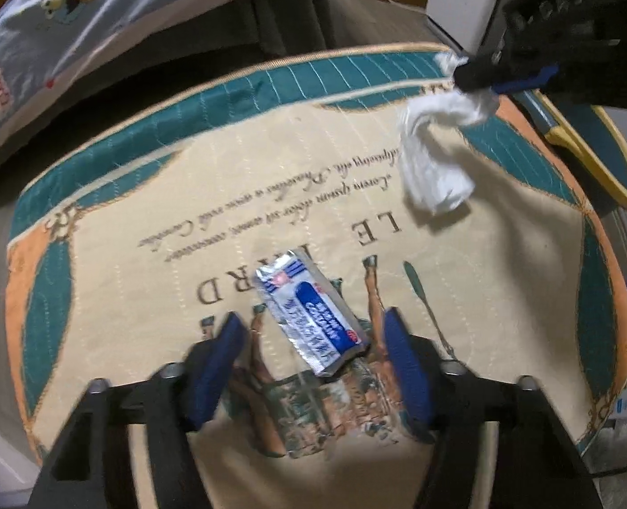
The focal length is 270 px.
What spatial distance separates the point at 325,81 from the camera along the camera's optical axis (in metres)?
0.185

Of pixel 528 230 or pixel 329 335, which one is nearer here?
pixel 329 335

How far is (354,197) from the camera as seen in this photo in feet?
0.485

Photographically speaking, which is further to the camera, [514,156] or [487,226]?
[514,156]

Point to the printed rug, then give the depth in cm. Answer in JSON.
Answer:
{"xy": [135, 300], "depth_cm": 12.6}

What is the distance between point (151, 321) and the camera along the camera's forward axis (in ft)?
0.402

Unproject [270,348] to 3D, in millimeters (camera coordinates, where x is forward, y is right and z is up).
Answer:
(121, -20, -43)

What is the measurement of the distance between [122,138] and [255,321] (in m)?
0.166

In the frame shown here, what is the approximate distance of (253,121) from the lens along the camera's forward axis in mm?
170

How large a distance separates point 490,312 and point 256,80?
225mm

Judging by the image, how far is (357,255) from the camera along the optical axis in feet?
0.449

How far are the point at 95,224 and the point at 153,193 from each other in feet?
0.164

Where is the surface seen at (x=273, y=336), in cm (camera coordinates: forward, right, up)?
(12.3, -1.9, -3.8)

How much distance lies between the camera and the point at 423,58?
8.05 inches

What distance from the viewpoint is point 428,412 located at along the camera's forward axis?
63 mm

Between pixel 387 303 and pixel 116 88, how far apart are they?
2.793ft

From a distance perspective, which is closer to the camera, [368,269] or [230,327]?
[230,327]

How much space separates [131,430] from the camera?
9.8cm
